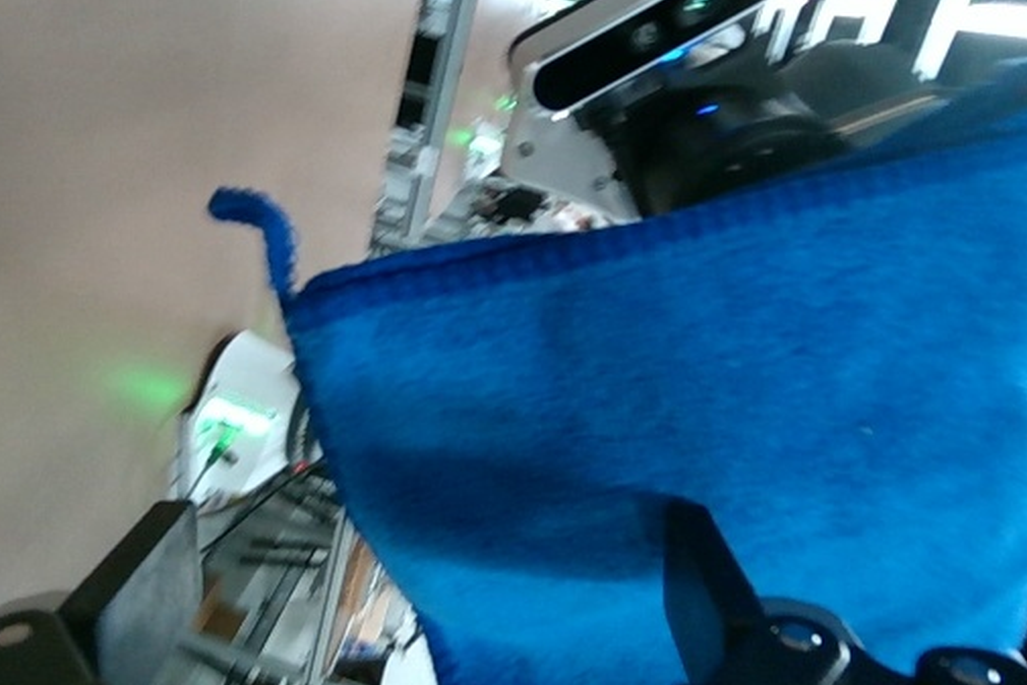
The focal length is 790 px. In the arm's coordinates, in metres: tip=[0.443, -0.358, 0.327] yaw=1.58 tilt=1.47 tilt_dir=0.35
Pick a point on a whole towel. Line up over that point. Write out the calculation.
Whole towel: pixel (822, 354)
Going straight down, the gripper lands at: (432, 550)
Error right in the picture ~ 0.054 m
Error up in the picture ~ 0.031 m
Picture right, in the arm's axes = (cos(yaw), sin(yaw)) = (cos(1.58), sin(1.58)) = (-0.009, 1.000)
Picture up, in the arm's axes = (-sin(yaw), cos(yaw)) = (-1.000, -0.009)
Move = error right * picture right + error up * picture up = 0.054 * (-0.009, 1.000) + 0.031 * (-1.000, -0.009) = (-0.031, 0.054) m
Target = tip + move = (0.443, -0.358) + (-0.031, 0.054) = (0.412, -0.304) m
Distance to move = sqrt((-0.031)**2 + 0.054**2) = 0.062 m
Already lined up (within 0.02 m)? 0.062 >= 0.02, so no
